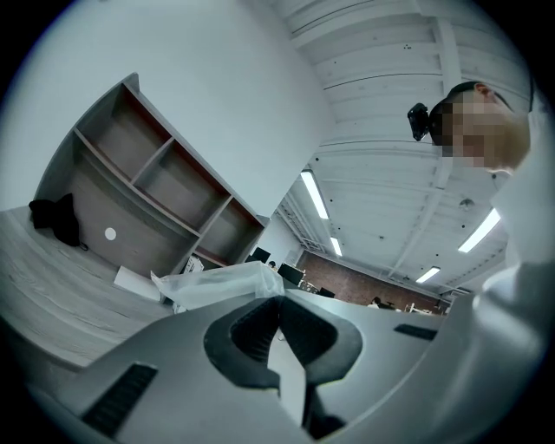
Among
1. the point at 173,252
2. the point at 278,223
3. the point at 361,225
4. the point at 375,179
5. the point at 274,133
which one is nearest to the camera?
the point at 173,252

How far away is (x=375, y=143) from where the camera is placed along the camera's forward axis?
1280 millimetres

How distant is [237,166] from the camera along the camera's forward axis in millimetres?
639

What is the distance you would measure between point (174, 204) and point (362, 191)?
252.7 cm

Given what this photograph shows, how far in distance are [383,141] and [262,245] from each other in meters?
4.171

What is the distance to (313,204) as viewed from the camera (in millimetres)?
3214

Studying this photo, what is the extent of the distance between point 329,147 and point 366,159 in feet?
1.824

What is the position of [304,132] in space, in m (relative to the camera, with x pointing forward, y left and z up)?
(0.954, -0.234, 0.760)

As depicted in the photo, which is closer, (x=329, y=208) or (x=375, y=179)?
(x=375, y=179)

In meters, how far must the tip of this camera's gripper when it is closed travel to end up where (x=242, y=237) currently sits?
0.661

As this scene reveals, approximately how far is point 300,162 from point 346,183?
154.5 centimetres

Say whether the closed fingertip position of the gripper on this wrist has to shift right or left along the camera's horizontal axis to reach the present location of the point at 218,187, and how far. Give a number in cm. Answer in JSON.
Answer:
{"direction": "left", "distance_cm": 26.7}

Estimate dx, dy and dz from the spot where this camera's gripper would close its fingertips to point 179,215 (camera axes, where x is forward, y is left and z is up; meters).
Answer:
(0.390, 0.438, 0.087)

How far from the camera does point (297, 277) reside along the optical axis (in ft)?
8.331

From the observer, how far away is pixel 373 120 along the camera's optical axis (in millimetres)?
1073

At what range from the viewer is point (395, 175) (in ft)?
4.649

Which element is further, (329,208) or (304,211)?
(304,211)

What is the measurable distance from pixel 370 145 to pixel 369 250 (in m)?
3.140

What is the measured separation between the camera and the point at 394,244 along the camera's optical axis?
253.7cm

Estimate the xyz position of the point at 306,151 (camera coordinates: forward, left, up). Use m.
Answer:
(1.020, -0.253, 0.612)

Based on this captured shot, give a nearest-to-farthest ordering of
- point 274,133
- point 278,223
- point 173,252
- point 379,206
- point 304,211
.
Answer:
point 173,252
point 274,133
point 379,206
point 304,211
point 278,223

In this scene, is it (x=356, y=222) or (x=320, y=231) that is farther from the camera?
(x=320, y=231)

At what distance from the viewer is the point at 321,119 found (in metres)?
1.094

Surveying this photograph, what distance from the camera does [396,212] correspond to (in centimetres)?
185.6

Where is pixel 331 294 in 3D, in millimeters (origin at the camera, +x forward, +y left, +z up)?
(3939, -1859, -2419)

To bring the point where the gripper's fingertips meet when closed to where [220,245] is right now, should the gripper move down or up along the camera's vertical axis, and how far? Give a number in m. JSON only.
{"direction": "down", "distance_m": 0.069}

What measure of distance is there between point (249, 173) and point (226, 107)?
1.206 feet
